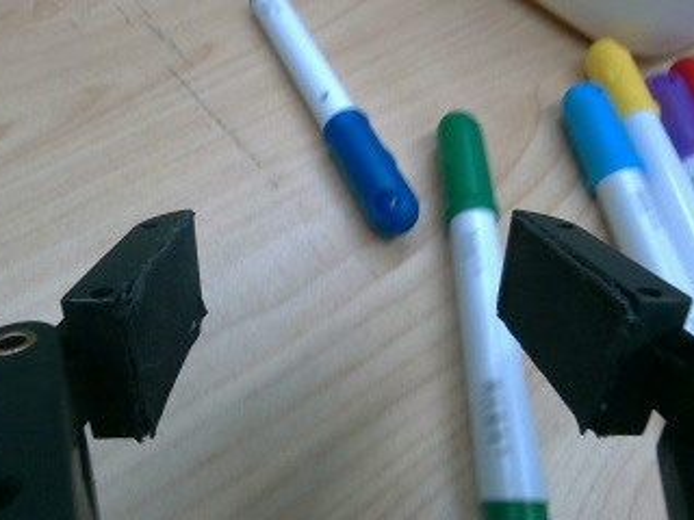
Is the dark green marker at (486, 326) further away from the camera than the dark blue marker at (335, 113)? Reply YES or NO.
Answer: NO
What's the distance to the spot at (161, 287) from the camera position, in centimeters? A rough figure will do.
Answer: Its depth is about 8 centimeters.
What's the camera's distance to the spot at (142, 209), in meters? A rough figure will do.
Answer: Around 0.15 meters.
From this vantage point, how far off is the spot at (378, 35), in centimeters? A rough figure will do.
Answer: Roughly 21 centimeters.
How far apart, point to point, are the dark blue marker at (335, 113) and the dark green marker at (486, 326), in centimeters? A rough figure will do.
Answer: It's about 9 centimeters.
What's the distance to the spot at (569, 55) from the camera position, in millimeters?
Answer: It's roughly 221 millimeters from the lens.
